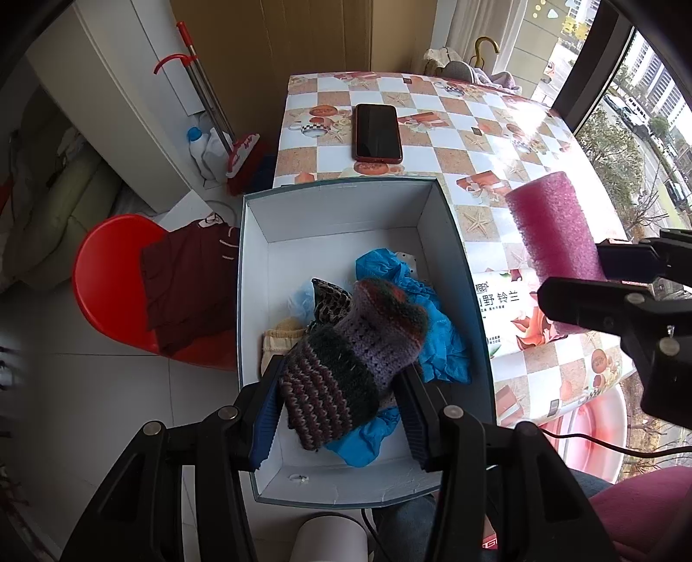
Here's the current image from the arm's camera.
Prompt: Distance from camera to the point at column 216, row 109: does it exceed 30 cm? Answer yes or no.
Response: yes

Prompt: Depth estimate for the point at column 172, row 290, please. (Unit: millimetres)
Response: 569 mm

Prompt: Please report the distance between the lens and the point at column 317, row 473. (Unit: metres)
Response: 0.226 m

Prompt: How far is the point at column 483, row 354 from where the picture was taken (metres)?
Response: 0.193 m

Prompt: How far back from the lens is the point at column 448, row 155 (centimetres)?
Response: 37.9 cm

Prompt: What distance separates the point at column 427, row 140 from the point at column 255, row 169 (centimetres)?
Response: 76.5 cm

